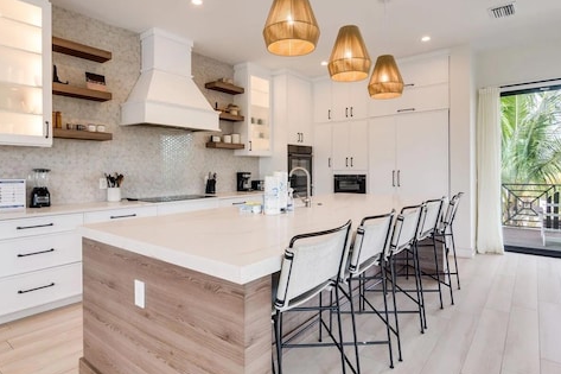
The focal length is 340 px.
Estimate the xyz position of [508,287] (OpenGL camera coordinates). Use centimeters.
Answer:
(224, -99, -343)

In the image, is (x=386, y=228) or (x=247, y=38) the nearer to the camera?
(x=386, y=228)

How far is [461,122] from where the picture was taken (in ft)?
14.5

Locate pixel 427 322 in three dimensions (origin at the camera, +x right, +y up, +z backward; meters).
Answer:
(1.12, -1.03, -2.67)

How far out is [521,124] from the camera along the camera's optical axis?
4804mm

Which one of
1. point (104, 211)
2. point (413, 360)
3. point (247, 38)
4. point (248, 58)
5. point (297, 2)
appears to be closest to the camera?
point (297, 2)

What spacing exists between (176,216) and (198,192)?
2.61 metres

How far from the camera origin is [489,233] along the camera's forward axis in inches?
185

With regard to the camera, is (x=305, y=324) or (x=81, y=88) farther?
(x=81, y=88)

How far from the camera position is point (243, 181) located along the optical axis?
5366 mm

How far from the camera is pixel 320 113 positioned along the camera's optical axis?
5.84 m

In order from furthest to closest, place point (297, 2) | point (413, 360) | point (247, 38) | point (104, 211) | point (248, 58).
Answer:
point (248, 58)
point (247, 38)
point (104, 211)
point (413, 360)
point (297, 2)

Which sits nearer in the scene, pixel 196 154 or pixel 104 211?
pixel 104 211

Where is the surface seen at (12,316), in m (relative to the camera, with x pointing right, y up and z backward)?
(-2.09, -1.01, -2.72)

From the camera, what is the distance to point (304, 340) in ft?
7.79

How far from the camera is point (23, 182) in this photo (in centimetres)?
302

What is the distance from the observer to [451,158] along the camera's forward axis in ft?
14.9

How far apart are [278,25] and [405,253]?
2.90 meters

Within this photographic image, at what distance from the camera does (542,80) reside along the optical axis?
14.4 ft

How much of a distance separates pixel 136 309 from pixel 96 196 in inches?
97.2

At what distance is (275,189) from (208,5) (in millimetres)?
2153

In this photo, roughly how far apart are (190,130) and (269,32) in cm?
276

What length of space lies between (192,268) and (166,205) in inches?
99.8
